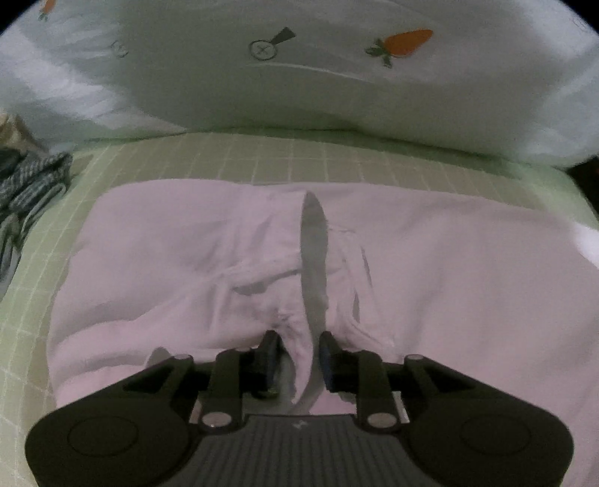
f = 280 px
- the surface at (237, 365) or the pale garment located at (449, 281) farther away: The pale garment located at (449, 281)
- the surface at (414, 209) distance from lens: 0.271 m
- nearest to cam (the surface at (127, 121)|the surface at (355, 73)): The surface at (355, 73)
- the surface at (529, 263) or the surface at (127, 179) farther away: The surface at (127, 179)
- distance from the surface at (146, 88) to the pale garment located at (449, 281): 0.429 m
- Euclidean distance the surface at (237, 365) to the surface at (414, 209): 0.249 m
- the surface at (146, 88) z distance from camera: 0.278 m
- range the surface at (127, 179) to the surface at (127, 121): 0.118 m
